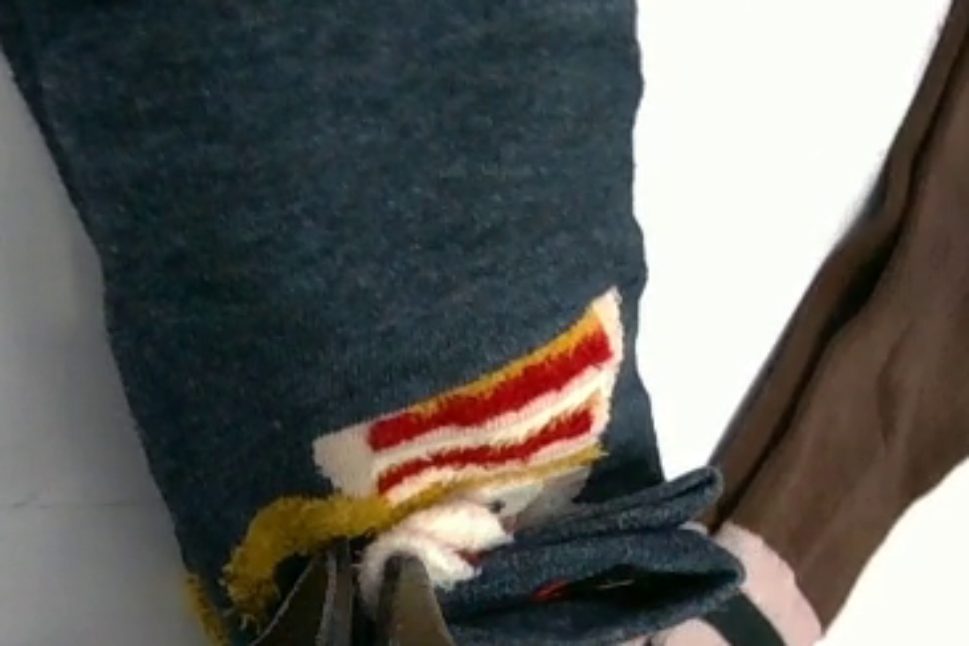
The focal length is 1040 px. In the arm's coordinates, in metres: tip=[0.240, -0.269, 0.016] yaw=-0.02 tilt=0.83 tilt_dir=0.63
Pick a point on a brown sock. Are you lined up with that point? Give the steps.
Brown sock: at (930, 319)
Where the gripper would land if lowered vertically: (338, 550)
Offset right in the picture ~ 0.159 m
Offset up in the picture ~ 0.010 m
Picture right, in the arm's axes = (cos(yaw), sin(yaw)) = (cos(-0.02), sin(-0.02)) = (1.000, -0.020)
Picture up, in the arm's axes = (-sin(yaw), cos(yaw)) = (0.020, 1.000)
Move = offset right * picture right + offset up * picture up = 0.159 * (1.000, -0.020) + 0.010 * (0.020, 1.000) = (0.159, 0.007) m
Goal = tip + move = (0.240, -0.269) + (0.159, 0.007) = (0.399, -0.262) m
Distance to move = sqrt(0.159**2 + 0.007**2) = 0.159 m
Lined up (within 0.02 m)? 0.159 >= 0.02, so no
